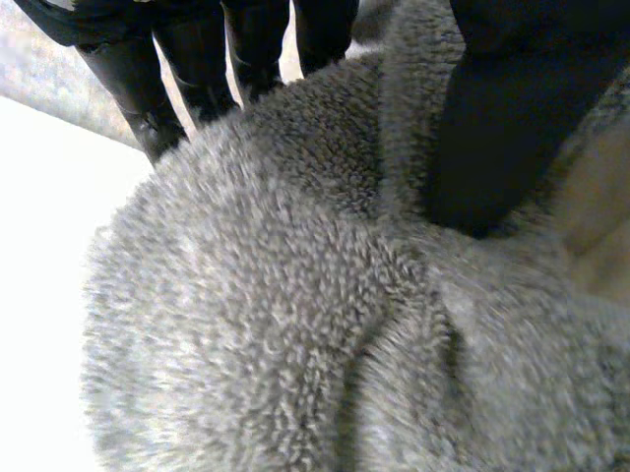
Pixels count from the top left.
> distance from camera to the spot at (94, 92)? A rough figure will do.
0.46 m
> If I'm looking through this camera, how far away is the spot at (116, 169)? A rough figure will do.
0.44 m
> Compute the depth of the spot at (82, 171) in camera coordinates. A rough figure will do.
0.42 m
